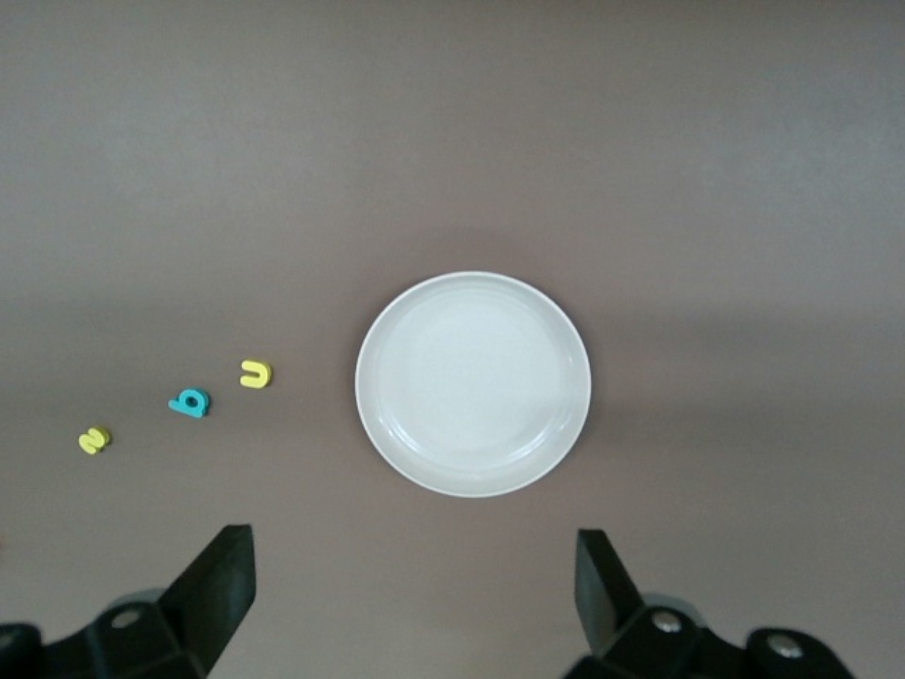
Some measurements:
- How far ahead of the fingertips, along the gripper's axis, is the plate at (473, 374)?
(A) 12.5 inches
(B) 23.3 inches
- (A)
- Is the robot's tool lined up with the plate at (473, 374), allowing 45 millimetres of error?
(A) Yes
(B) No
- (A)
